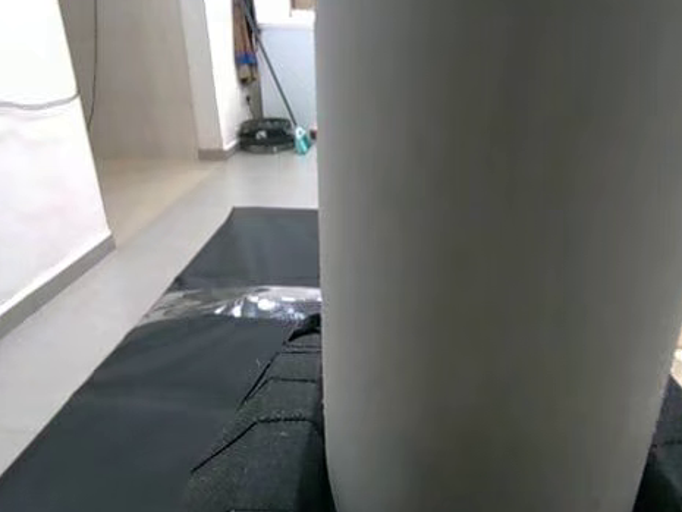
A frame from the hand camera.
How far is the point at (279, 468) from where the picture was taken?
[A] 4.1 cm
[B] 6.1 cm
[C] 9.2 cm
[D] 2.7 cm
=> B
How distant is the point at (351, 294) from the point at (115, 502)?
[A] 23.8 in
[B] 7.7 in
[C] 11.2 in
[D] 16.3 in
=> C
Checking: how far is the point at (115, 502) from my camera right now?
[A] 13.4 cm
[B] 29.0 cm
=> B
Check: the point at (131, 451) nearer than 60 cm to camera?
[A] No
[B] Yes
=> B
